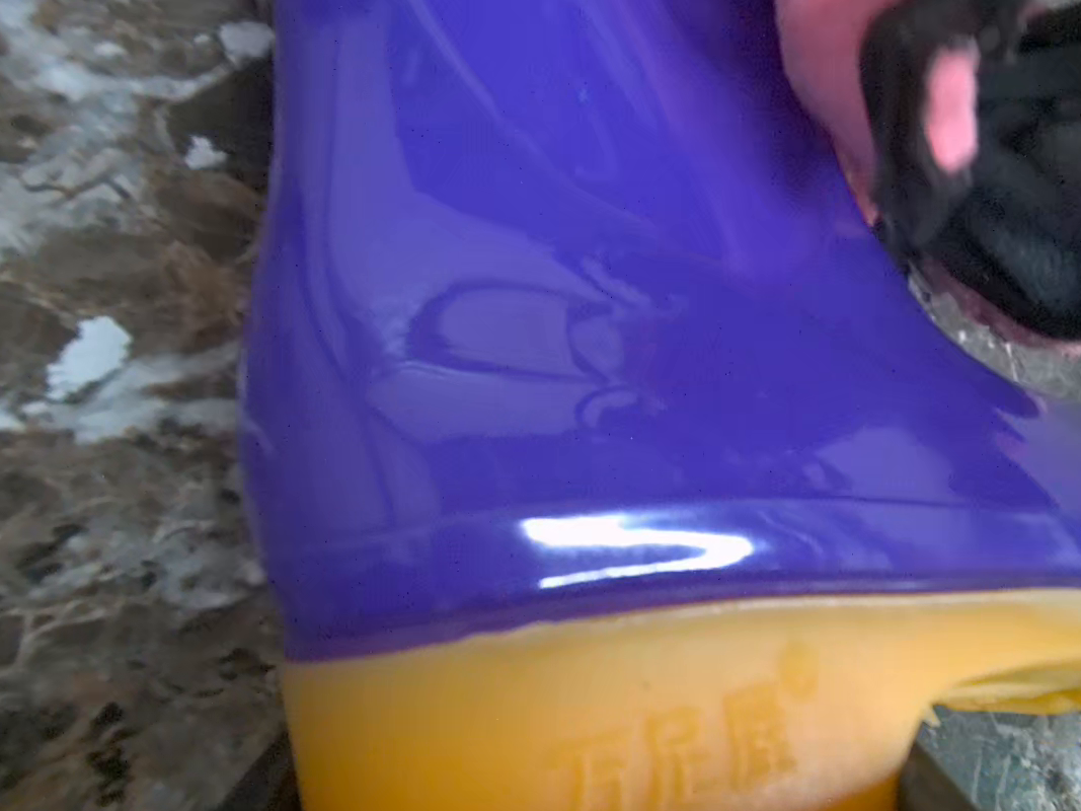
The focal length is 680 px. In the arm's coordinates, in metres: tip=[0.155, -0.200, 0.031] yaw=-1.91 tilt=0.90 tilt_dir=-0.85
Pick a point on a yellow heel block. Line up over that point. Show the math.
Yellow heel block: at (561, 785)
Going straight down, the gripper lands at: (583, 757)
Error right in the image ≈ -0.019 m
Error up in the image ≈ 0.005 m (as if seen from straight overhead; perspective puts the point's pixel below the landing spot)
Image right, in the arm's axes = (cos(yaw), sin(yaw)) = (cos(-1.91), sin(-1.91)) = (-0.333, -0.943)
Image up, in the arm's axes = (-sin(yaw), cos(yaw)) = (0.943, -0.333)
Move = error right × image right + error up × image up = -0.019 × (-0.333, -0.943) + 0.005 × (0.943, -0.333) = (0.011, 0.016) m
Goal = tip + move = (0.155, -0.200) + (0.011, 0.016) = (0.166, -0.184) m
Length of the move = √(0.011² + 0.016²) = 0.019 m
Already lined up (within 0.02 m)? 0.019 < 0.02, so yes
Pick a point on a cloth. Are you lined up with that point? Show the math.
Cloth: at (1033, 202)
Going straight down, the gripper lands at: (583, 757)
Error right in the image ≈ 0.096 m
Error up in the image ≈ 0.094 m
Image right, in the arm's axes = (cos(yaw), sin(yaw)) = (cos(-1.91), sin(-1.91)) = (-0.333, -0.943)
Image up, in the arm's axes = (-sin(yaw), cos(yaw)) = (0.943, -0.333)
Move = error right × image right + error up × image up = 0.096 × (-0.333, -0.943) + 0.094 × (0.943, -0.333) = (0.057, -0.122) m
Goal = tip + move = (0.155, -0.200) + (0.057, -0.122) = (0.212, -0.322) m
Length of the move = √(0.057² + (-0.122)²) = 0.135 m
Lined up (within 0.02 m)? 0.135 ≥ 0.02, so no
